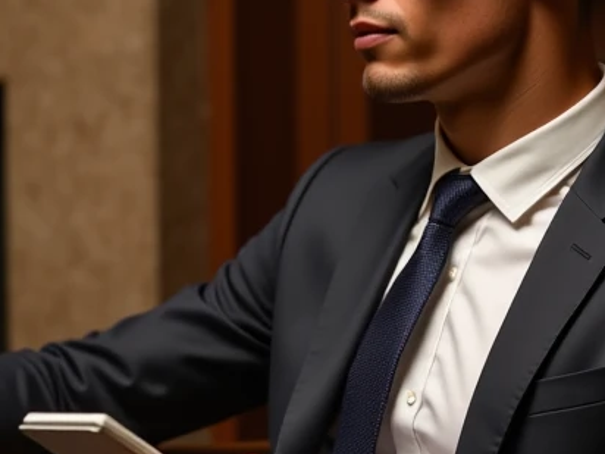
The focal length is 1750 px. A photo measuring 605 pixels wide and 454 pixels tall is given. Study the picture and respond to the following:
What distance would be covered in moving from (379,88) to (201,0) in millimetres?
1113

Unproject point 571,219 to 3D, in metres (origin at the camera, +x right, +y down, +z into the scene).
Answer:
(0.23, -0.01, 1.51)

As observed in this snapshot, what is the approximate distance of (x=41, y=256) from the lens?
270 centimetres

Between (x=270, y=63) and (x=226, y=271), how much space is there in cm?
81

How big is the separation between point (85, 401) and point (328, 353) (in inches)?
11.5

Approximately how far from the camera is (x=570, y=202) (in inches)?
60.1

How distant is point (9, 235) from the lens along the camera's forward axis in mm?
2730

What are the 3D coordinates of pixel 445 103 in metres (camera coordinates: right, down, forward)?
(0.13, -0.11, 1.61)

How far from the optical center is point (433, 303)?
1.60m

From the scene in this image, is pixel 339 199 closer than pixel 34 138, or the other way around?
pixel 339 199

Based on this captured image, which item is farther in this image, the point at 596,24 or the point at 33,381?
the point at 596,24

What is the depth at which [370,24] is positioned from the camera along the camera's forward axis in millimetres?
1575

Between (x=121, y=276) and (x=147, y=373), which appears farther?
(x=121, y=276)

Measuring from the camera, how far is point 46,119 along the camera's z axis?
2686 mm

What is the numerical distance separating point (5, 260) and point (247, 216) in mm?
592

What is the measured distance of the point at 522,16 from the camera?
1.58 metres

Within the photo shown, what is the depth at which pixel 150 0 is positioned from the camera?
2.56 meters

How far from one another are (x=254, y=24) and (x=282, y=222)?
2.70ft

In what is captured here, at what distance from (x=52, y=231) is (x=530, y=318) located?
1.34 m

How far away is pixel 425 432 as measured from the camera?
155 cm

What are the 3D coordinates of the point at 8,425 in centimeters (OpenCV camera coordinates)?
(-30, 20, 176)
